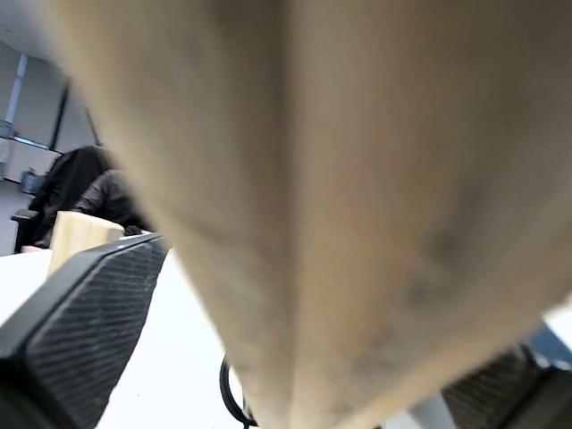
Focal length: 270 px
### Who is nearer to the camera, the spot at [59, 334] or the spot at [194, 128]?
spot at [59, 334]

### Range to the spot at [449, 199]? Report lengths in millimeters. Leave out the unit.
62

### Compute the depth of the spot at [489, 264] in camera coordinates. Report lengths in millimeters. Leave out the unit.
64

### Determine the distance from the spot at [340, 63] to the spot at [59, 334]. Report lengths in millimeters. Leave out the unit.
78

### How far away does the spot at [77, 268] sit from the point where this was shot? Report lengths in millimeters. Leave out the unit.
61

